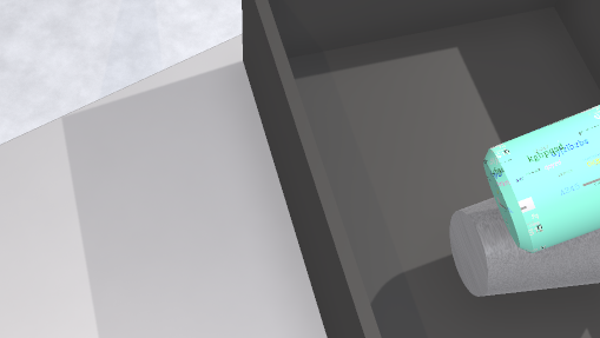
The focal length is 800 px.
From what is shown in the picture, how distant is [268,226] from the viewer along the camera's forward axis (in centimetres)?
62.0

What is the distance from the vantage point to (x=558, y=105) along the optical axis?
690 millimetres

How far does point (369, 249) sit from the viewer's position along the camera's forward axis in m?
0.611

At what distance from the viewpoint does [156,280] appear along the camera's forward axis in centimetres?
59.1

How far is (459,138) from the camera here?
2.191ft
